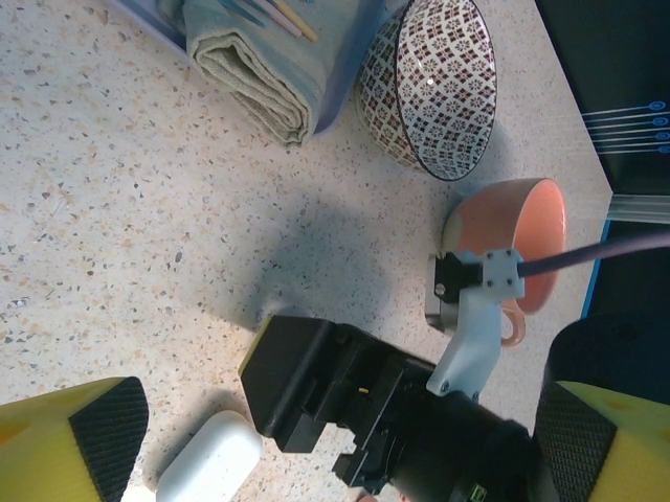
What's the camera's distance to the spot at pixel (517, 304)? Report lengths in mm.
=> About 327 millimeters.
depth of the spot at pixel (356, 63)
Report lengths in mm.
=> About 262 millimeters.
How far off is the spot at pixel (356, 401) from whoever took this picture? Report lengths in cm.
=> About 18.2 centimeters.
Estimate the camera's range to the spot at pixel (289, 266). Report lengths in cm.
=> About 26.3 centimeters.
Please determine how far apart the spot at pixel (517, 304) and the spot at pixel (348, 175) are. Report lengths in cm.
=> About 17.3 centimeters.
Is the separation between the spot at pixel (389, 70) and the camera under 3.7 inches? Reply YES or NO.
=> NO.
